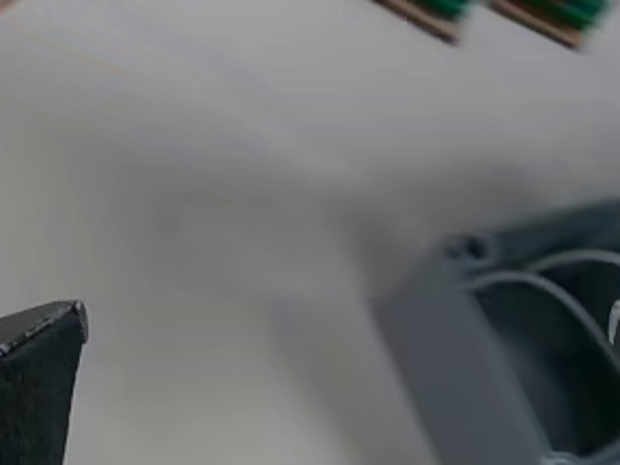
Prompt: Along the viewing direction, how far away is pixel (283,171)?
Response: Measured from the camera, pixel (283,171) is 26.9cm away.

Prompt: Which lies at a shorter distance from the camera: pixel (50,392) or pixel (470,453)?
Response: Depth-wise, of pixel (50,392) and pixel (470,453), the nearer is pixel (50,392).

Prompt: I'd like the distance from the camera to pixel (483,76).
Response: The scene depth at pixel (483,76) is 33.1cm.

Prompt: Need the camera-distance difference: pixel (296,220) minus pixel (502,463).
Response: From the viewpoint, pixel (296,220) is farther than pixel (502,463) by approximately 4.4cm.

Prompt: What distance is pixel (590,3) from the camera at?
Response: Pixel (590,3) is at a depth of 34.4cm.

